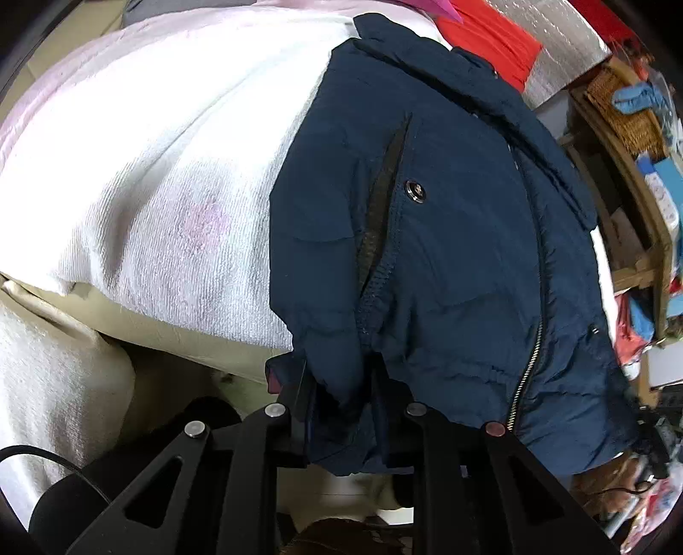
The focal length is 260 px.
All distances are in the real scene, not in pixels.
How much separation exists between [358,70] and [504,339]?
21.9cm

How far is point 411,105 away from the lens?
6.09 inches

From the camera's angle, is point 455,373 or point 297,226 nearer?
point 297,226

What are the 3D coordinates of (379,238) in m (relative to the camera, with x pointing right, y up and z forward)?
(0.018, 0.026, 0.123)

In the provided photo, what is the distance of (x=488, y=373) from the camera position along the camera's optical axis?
134 mm

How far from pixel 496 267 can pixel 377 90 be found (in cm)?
15.0

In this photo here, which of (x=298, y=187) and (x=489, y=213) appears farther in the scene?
(x=489, y=213)

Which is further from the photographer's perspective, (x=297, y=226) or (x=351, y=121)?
(x=351, y=121)

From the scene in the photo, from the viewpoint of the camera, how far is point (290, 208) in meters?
0.104

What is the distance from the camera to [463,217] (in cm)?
14.3

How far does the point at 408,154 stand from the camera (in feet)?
0.459

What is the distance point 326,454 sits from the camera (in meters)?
0.096

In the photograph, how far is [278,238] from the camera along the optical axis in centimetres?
10.2

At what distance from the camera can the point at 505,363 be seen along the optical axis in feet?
0.449

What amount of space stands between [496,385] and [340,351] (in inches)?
4.41

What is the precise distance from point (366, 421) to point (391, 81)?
0.750ft

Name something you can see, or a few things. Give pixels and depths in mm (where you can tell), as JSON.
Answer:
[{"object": "navy padded jacket", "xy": [448, 239], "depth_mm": 137}, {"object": "basket", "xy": [628, 120]}]

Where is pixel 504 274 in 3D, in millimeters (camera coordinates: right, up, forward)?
(106, 12, 146)
